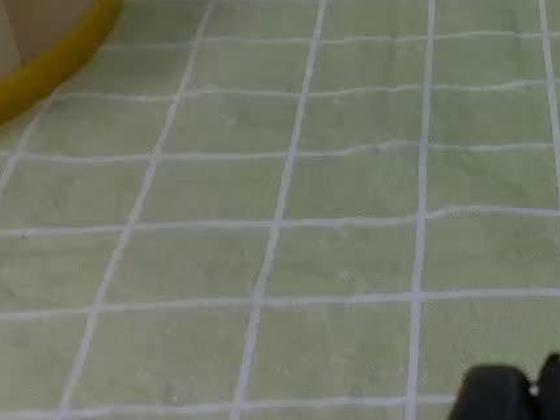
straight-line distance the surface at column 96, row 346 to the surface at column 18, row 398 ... 25 millimeters.
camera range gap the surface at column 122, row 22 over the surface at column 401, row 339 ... 176 millimeters.
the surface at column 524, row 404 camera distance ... 103 millimeters.
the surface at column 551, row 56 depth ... 459 millimeters.
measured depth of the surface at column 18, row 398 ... 351 millimeters.
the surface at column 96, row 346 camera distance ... 362 millimeters.
